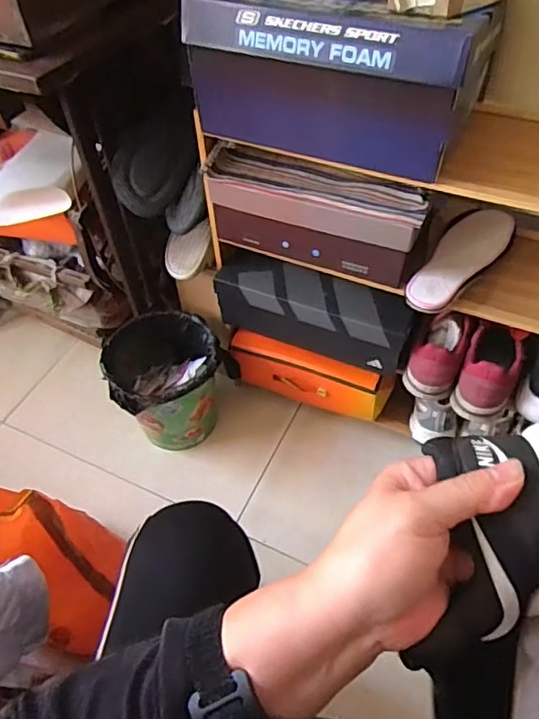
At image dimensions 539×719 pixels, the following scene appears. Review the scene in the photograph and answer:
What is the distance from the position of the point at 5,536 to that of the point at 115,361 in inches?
18.50

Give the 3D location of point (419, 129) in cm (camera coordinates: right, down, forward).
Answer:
(17.6, -27.1, 64.3)

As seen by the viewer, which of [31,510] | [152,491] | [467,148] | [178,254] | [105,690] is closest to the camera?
[105,690]

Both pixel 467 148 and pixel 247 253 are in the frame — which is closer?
pixel 467 148

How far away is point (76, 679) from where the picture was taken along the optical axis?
1.042 ft

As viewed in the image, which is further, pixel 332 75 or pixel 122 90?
pixel 122 90

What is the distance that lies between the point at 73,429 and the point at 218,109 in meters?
0.788

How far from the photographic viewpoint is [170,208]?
3.188 ft

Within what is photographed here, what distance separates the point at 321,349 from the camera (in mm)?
1033

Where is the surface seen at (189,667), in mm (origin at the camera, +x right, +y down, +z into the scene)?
(-42, 163, 288)

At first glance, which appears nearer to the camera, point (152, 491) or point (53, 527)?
point (53, 527)

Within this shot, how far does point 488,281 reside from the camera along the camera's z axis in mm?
867

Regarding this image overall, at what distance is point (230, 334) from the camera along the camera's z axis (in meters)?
1.139

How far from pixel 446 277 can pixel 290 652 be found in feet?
2.123

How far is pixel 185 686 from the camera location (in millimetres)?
284

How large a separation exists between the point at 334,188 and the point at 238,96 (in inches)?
7.44

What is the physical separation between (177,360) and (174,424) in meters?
0.165

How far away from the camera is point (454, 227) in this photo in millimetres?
880

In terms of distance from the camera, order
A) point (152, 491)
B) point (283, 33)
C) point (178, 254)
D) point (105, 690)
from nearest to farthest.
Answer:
1. point (105, 690)
2. point (283, 33)
3. point (178, 254)
4. point (152, 491)

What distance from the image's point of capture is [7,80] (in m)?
0.661

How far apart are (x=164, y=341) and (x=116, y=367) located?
0.376ft

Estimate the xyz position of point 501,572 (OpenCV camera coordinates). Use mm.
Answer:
(119, 110, 281)

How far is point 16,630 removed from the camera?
1.913ft
